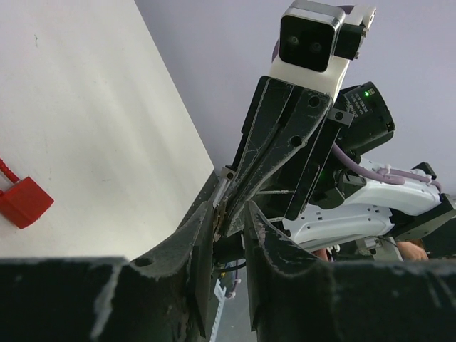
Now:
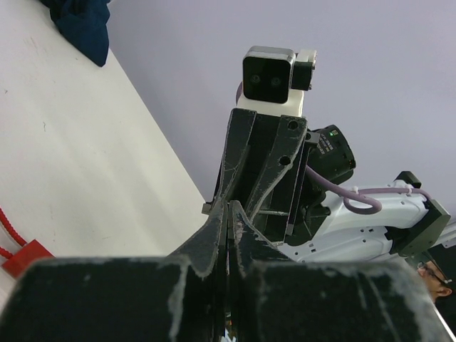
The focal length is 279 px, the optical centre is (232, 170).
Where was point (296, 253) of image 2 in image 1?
[303, 217]
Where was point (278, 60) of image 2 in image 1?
moved
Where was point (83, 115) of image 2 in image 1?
[83, 34]
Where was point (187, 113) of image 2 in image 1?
[198, 50]
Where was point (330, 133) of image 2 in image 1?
moved
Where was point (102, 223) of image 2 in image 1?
[102, 163]
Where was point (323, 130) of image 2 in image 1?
moved
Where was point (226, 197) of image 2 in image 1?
moved
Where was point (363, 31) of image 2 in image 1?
out of view
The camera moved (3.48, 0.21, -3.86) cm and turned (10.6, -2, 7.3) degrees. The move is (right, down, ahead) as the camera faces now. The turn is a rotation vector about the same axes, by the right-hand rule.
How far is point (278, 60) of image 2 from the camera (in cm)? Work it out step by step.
In image 1: it moved, so can't triangulate
Depth ≈ 22.6 cm
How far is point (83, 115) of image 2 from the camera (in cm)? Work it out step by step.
In image 1: (83, 34)
Lens distortion: small
Without the rotation = (83, 34) rotated by (-10.6, 2, -7.3) degrees = (92, 112)
Parallax in x = 92 − 83 = 9 px, too small to triangulate
Depth ≈ 47.6 cm
